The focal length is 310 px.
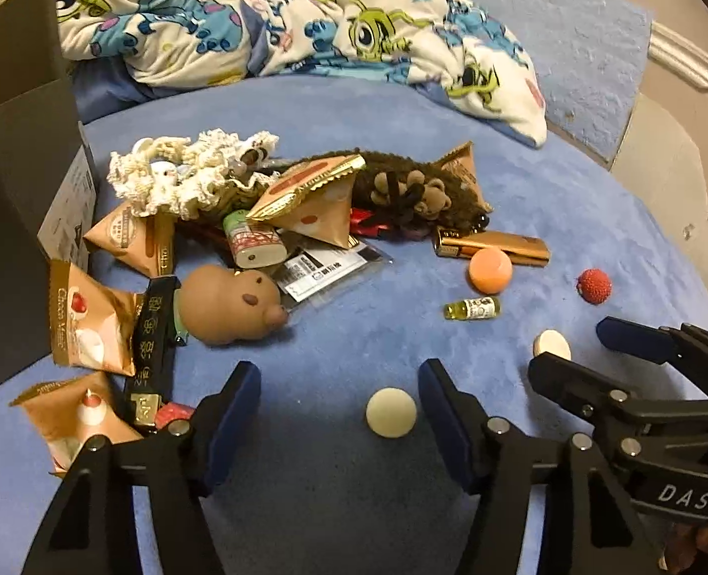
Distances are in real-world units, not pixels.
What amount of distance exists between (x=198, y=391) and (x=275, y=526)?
0.209ft

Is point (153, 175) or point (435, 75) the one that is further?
point (435, 75)

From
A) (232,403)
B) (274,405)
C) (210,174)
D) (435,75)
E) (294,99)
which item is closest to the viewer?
(232,403)

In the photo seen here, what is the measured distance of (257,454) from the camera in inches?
3.84

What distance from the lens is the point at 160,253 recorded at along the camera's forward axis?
14.2 cm

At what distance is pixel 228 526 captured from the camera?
7.8cm

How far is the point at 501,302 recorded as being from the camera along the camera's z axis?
152mm

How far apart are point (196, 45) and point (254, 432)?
628 mm

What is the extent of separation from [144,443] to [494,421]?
98 millimetres

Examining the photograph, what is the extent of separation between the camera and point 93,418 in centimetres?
7.0

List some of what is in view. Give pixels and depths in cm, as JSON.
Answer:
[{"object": "pale round disc", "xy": [391, 412], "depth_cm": 10.7}]

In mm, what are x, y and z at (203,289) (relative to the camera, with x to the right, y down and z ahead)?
(-58, 1, 108)

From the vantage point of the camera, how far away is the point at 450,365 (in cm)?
12.8

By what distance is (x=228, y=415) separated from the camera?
0.079 meters

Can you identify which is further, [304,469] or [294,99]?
[294,99]

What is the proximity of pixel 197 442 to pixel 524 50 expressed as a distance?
0.844 m

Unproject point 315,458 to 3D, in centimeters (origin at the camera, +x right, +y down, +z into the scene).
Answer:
(-1.3, 6.3, 9.9)

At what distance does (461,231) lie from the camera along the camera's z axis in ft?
0.562
